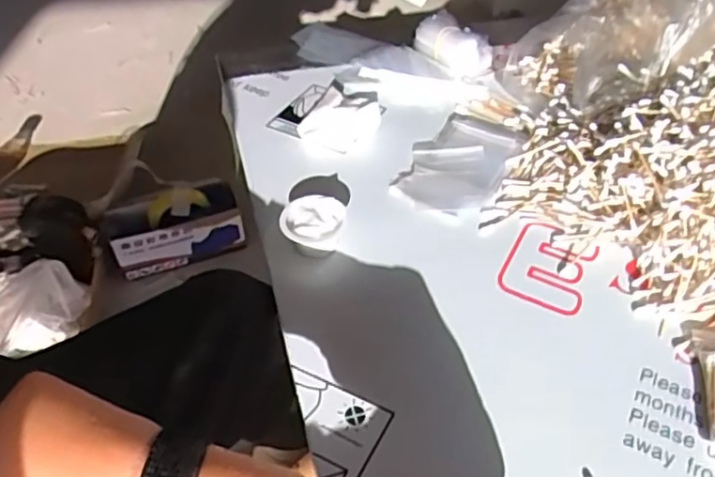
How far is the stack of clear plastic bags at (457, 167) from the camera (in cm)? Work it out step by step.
Endpoints: (482, 119), (430, 208)
Physical size ≈ 10.1 cm
Apparent size = √((482 - 430)² + (208 - 119)²) = 103 px
Focal length ≈ 620 px
Depth = focal length · physical size / apparent size = 620 · 10.1 / 103 = 60.8 cm
